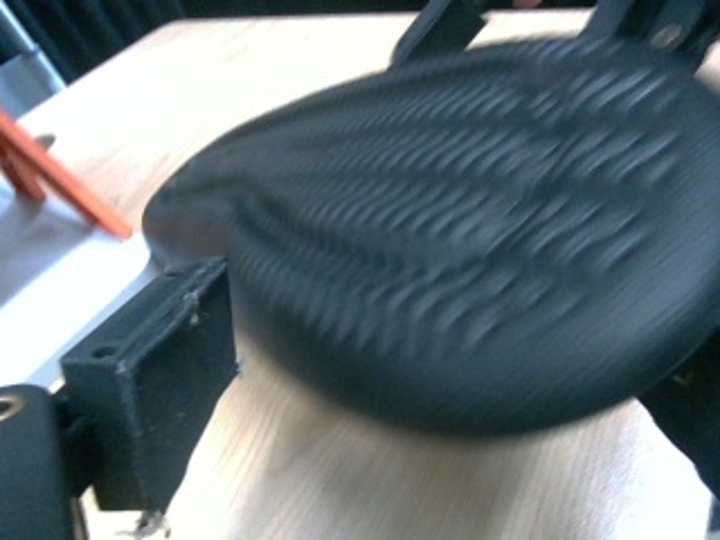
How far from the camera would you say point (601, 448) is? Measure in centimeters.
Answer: 14.9 cm
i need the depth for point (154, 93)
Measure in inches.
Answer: 17.9 in
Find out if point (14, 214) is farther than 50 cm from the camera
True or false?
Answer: false
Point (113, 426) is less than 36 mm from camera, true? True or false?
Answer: false
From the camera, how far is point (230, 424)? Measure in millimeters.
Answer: 193 mm
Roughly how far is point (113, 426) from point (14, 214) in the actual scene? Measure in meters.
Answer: 0.338 m
